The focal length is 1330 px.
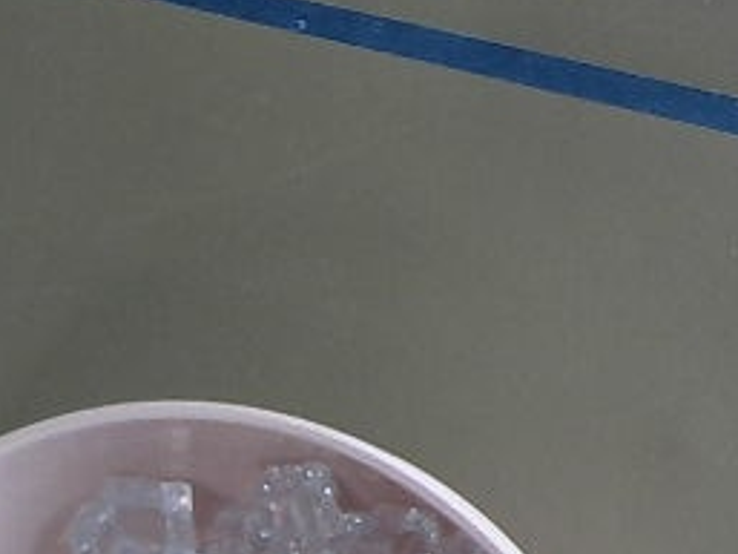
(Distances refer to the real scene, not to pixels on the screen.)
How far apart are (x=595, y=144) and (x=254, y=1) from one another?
109 mm

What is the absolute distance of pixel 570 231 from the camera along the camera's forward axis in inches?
14.34

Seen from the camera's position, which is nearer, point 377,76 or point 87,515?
point 87,515

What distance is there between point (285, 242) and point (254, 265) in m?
0.011

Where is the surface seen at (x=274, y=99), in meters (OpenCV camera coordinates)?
(-0.027, -0.051, 0.388)

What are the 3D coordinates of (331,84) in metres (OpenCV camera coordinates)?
(-0.011, -0.055, 0.384)

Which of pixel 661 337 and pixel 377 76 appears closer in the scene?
pixel 661 337

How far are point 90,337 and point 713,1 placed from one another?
202 millimetres

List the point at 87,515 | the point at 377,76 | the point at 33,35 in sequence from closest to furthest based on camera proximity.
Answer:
the point at 87,515
the point at 377,76
the point at 33,35

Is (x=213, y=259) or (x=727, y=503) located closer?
(x=727, y=503)

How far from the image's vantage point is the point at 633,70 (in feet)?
1.180

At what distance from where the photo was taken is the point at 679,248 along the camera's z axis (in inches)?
14.01

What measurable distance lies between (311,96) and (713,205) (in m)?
0.119

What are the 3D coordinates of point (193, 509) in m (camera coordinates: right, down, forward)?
(-0.043, 0.057, 0.351)

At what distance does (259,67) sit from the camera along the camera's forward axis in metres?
0.389

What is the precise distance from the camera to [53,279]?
1.331 feet

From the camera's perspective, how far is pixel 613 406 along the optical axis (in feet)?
1.183

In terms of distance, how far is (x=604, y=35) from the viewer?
362mm

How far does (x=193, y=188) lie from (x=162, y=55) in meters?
0.041

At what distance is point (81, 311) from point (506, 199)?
12.8 cm

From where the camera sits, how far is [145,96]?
0.399 meters

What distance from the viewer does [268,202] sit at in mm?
388

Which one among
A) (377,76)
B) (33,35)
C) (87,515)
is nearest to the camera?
(87,515)
